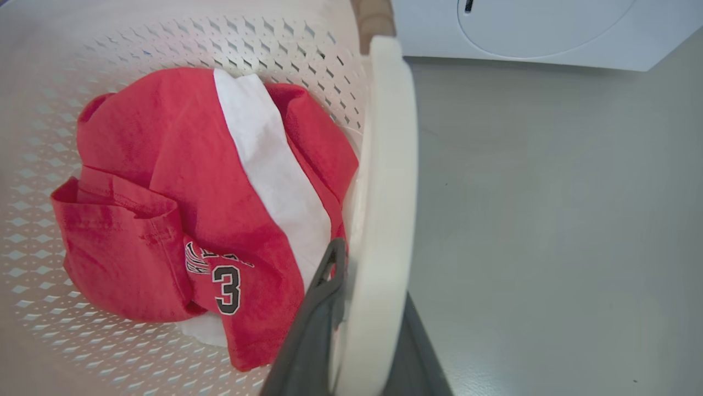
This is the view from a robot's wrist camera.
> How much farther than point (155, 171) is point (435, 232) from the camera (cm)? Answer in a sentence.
It's 4.6 centimeters deeper.
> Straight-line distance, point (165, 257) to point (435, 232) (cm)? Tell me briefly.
Somewhere around 18.7 centimeters.
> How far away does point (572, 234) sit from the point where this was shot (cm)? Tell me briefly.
Depth: 19.1 centimeters.
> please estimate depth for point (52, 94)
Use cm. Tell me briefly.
About 17.3 centimeters from the camera.
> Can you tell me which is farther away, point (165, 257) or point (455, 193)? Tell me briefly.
Looks like point (455, 193).
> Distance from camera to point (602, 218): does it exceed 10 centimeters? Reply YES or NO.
YES
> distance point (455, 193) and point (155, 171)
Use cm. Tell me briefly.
approx 20.9 centimeters
